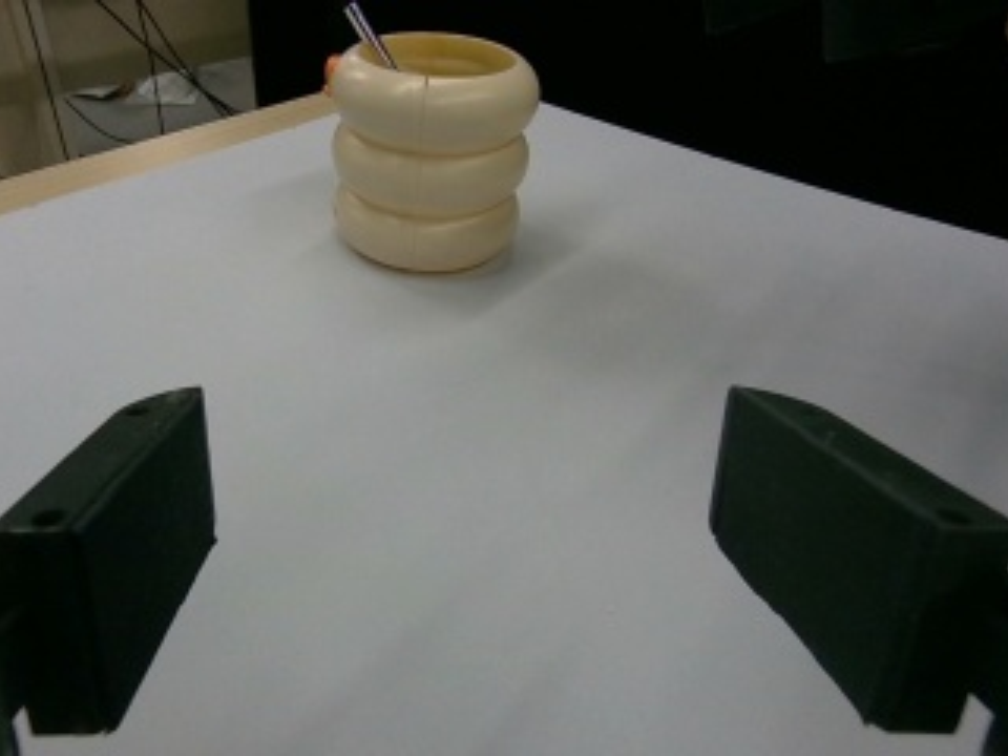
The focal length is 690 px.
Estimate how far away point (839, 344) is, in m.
0.34
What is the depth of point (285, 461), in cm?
25.7
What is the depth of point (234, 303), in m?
0.34
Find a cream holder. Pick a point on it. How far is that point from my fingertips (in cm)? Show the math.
Where the fingertips would meet: pixel (467, 423), depth: about 11.4 cm
Cream holder: pixel (429, 149), depth: about 31.5 cm
Ahead = object depth - fingertip depth = 31.5 - 11.4 = 20.1 cm
Right of the fingertips: about 0.0 cm
Down from the fingertips: about -11.3 cm
Total distance = sqrt(ahead^2 + right^2 + down^2) = sqrt(20.1^2 + 0.0^2 + (-11.3)^2) = 23.1 cm
